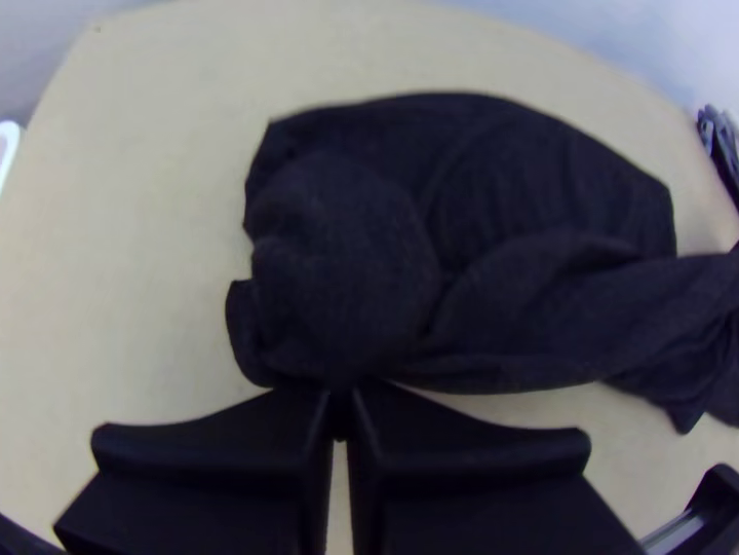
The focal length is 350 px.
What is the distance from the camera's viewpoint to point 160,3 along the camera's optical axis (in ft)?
0.762

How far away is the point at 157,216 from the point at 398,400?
6.35 inches

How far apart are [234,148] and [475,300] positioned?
6.19 inches

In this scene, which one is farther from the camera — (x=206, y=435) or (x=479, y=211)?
(x=479, y=211)

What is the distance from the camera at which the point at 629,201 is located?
229 mm

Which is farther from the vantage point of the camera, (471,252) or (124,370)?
(471,252)

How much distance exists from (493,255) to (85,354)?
0.717 ft

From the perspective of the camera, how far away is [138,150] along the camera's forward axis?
0.175 m

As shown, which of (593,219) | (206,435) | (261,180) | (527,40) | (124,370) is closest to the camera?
(206,435)

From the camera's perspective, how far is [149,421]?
131 millimetres

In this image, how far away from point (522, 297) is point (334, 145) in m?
0.132

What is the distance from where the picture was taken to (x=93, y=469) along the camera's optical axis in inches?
4.52

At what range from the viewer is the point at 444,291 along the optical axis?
170mm

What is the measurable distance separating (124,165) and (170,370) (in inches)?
5.05

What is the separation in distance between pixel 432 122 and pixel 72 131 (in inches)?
10.01

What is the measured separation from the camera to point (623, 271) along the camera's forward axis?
0.644 ft

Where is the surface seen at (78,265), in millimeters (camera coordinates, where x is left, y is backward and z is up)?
(158, -146, 7)

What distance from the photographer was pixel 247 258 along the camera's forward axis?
0.547 ft

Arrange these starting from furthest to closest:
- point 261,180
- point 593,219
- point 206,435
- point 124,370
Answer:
point 593,219 → point 261,180 → point 124,370 → point 206,435

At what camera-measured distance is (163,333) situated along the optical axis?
0.146 m

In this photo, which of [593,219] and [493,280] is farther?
[593,219]

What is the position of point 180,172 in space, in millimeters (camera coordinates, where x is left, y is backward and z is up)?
(107, -175, 61)

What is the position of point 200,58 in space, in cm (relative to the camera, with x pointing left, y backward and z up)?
(12.4, -20.9, 16.9)
